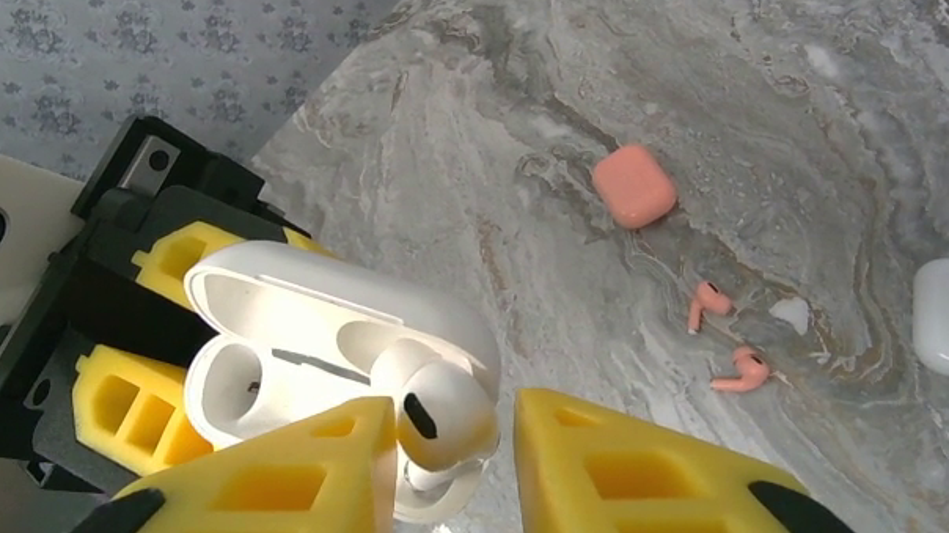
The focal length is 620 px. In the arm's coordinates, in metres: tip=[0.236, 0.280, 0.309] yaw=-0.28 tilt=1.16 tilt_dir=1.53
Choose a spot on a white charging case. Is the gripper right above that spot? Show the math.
White charging case: pixel (269, 296)
Spot straight below the gripper: (455, 420)
Offset right in the image ≈ -0.031 m
Offset up in the image ≈ 0.023 m
Image right, in the arm's axes = (cos(yaw), sin(yaw)) = (cos(-0.28), sin(-0.28)) = (0.961, -0.276)
Image up, in the arm's axes = (-sin(yaw), cos(yaw)) = (0.276, 0.961)
Move = offset right × image right + offset up × image up = -0.031 × (0.961, -0.276) + 0.023 × (0.276, 0.961) = (-0.023, 0.031) m
Goal = tip + move = (0.236, 0.280) + (-0.023, 0.031) = (0.213, 0.311) m
Distance to move = √((-0.023)² + 0.031²) = 0.039 m
Lined up (within 0.02 m)? 0.039 ≥ 0.02, so no
